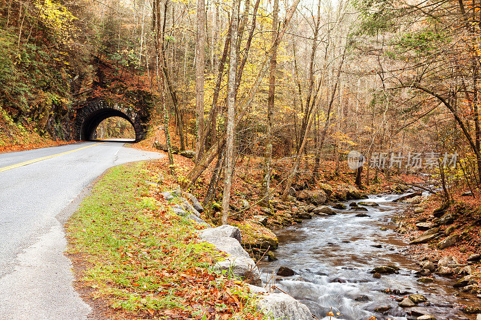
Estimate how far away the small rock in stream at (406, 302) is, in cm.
661.7
